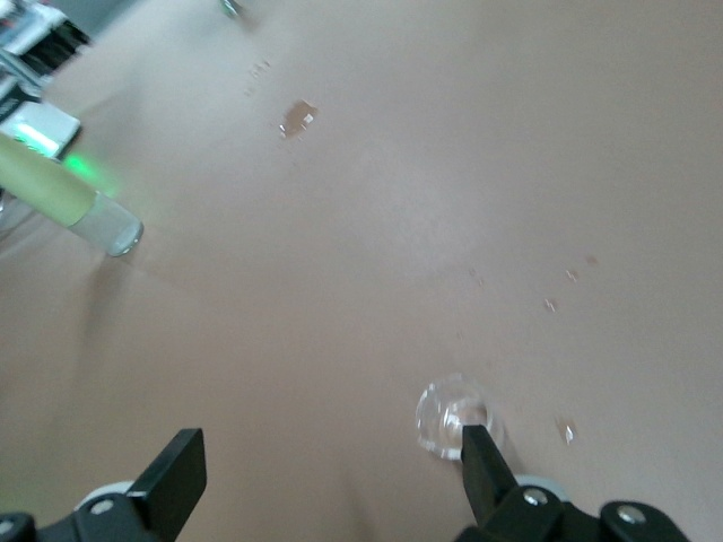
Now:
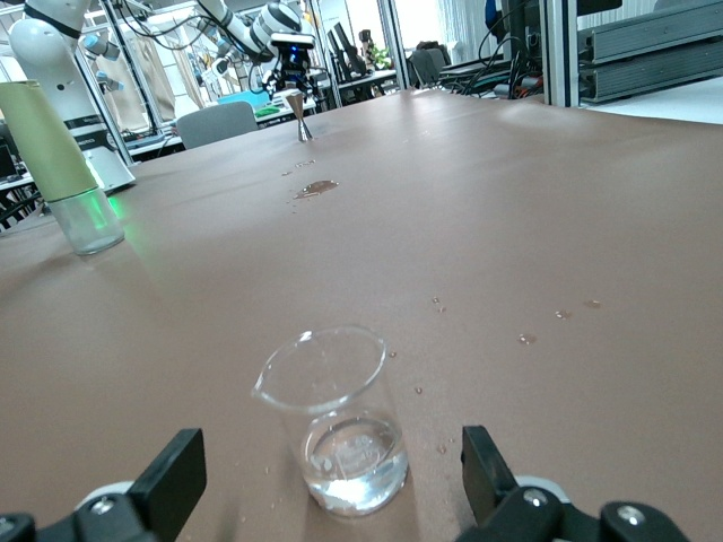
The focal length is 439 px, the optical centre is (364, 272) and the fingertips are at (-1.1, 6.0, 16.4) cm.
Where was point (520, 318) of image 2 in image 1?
[542, 282]
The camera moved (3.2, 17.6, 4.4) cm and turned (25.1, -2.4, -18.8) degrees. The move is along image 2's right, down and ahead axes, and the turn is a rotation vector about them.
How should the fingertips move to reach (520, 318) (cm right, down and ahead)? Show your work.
Match in image 1: (542, 282)
Lens distortion: small
Corrected for the turn = (542, 282) rotated by (-25.1, 2.4, 18.8) degrees = (542, 563)
Shift in y = 563 - 318 = 245 px
Pixels from centre = 563 - 272 = 291 px
Depth = (focal length × move down - pixels from centre × move ahead) / shift = (439 × 17.6 - 291 × 4.4) / 245 = (7726.4 - 1280.4) / 245 = 6446 / 245 = 26.3 cm
Right of the camera = (x - centre x) × depth / focal length = (520 - 364) × 26.3 / 439 = 9.3 cm
Down from the camera = (y - centre y) × depth / focal length = (318 - 272) × 26.3 / 439 = 2.8 cm
Offset = (right, down, depth) - fingertips = (9.3, 2.8, 26.3) - (-1.1, 6.0, 16.4) = (10.4, -3.2, 9.9) cm
Between the fingers? no
